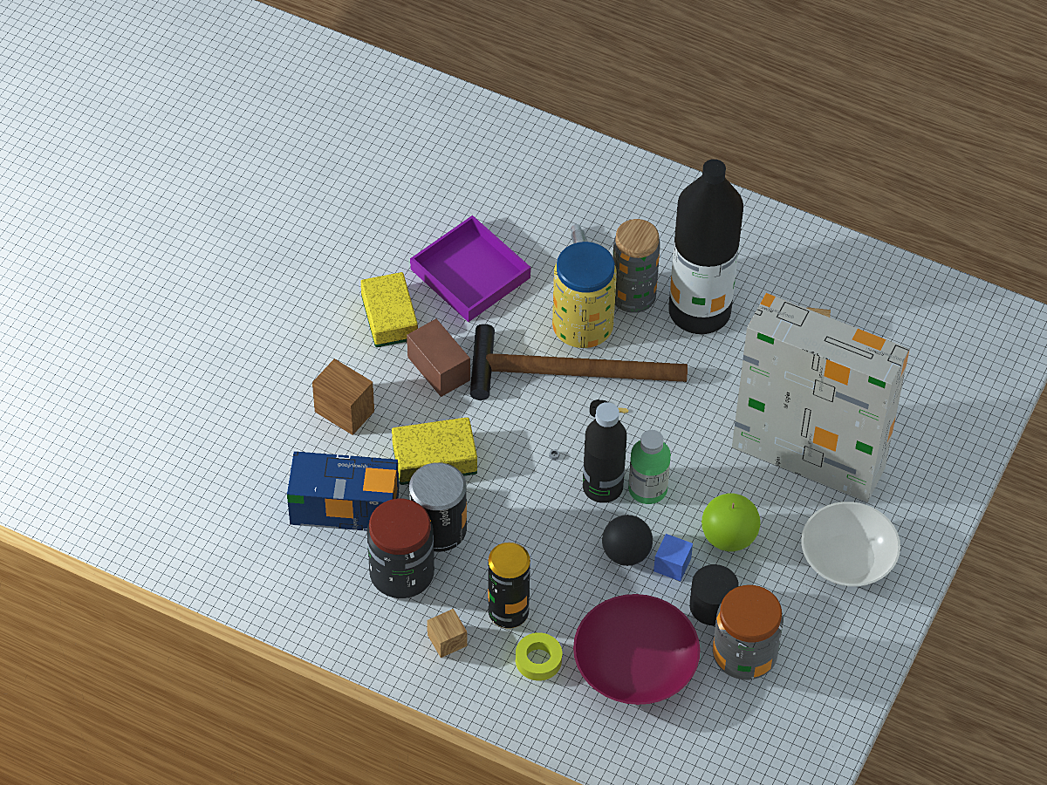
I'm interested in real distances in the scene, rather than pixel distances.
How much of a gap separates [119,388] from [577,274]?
2.117 feet

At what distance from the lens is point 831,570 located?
3.806m

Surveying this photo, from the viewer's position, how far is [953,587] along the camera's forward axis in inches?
186.26

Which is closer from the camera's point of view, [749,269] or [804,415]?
[804,415]

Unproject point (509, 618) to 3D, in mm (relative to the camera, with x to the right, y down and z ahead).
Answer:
(-19, 291, 3731)

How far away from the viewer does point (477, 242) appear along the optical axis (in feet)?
13.490

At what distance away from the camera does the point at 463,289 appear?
4064mm

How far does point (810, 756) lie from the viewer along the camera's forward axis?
3.655 m

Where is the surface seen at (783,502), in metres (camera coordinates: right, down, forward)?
(0.348, 0.147, 3.871)

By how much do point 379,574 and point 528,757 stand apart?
31.0 centimetres

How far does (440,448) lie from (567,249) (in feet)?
1.064

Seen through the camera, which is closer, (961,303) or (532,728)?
(532,728)

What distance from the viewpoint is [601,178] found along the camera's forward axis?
13.728ft

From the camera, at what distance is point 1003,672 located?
4641 millimetres

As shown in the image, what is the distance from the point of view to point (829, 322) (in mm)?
3699

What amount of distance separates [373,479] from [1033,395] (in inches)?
36.19

